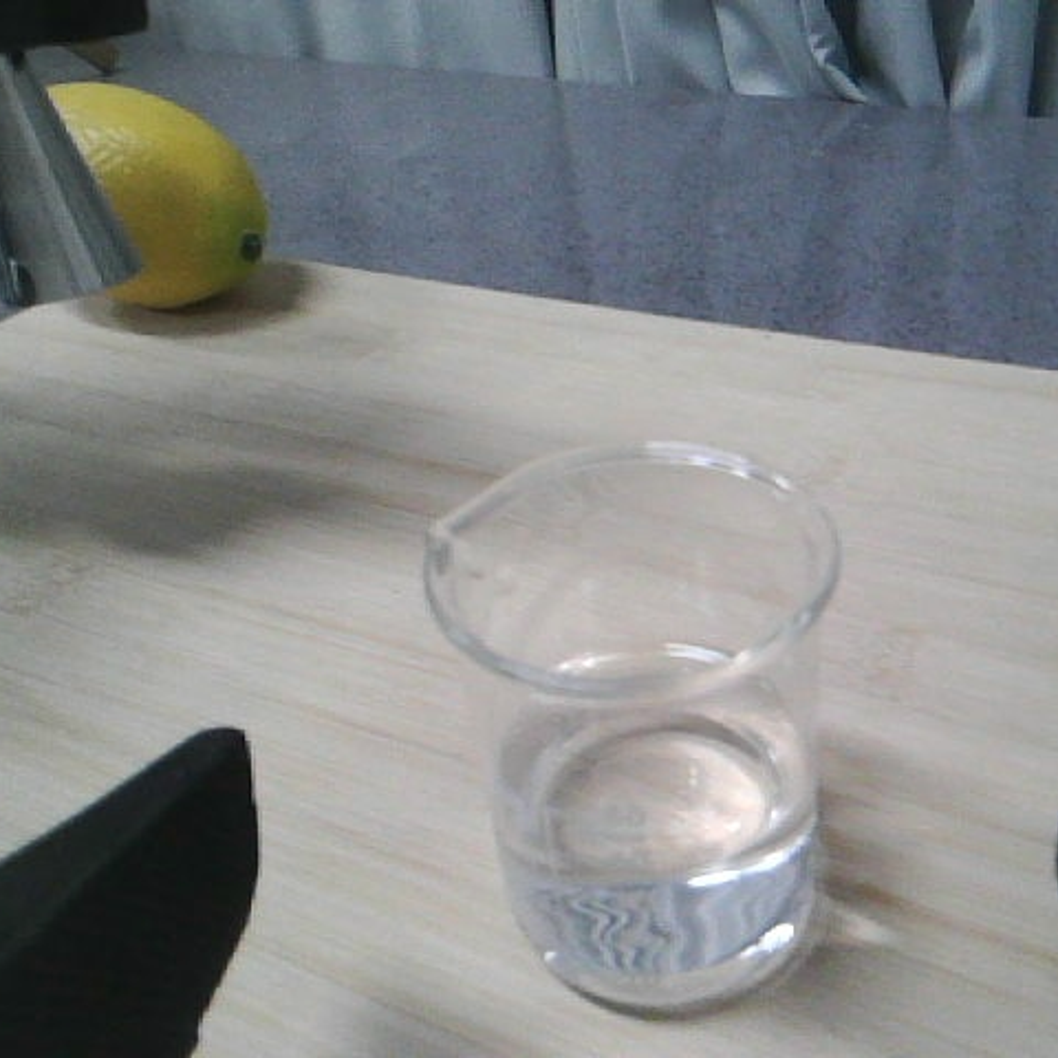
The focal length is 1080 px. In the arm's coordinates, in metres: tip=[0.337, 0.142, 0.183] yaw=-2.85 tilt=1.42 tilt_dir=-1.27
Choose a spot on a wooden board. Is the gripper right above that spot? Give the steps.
Wooden board: pixel (208, 486)
Going straight down, the gripper lands at: (709, 1042)
Error right in the picture ~ -0.113 m
Error up in the picture ~ 0.146 m
Picture right, in the arm's axes = (cos(yaw), sin(yaw)) = (cos(-2.85), sin(-2.85)) = (-0.958, -0.287)
Picture up, in the arm's axes = (-sin(yaw), cos(yaw)) = (0.287, -0.958)
Move = error right * picture right + error up * picture up = -0.113 * (-0.958, -0.287) + 0.146 * (0.287, -0.958) = (0.150, -0.107) m
Target = tip + move = (0.337, 0.142) + (0.150, -0.107) = (0.487, 0.035) m
Distance to move = sqrt(0.150**2 + (-0.107)**2) = 0.184 m
Lined up (within 0.02 m)? 0.184 >= 0.02, so no
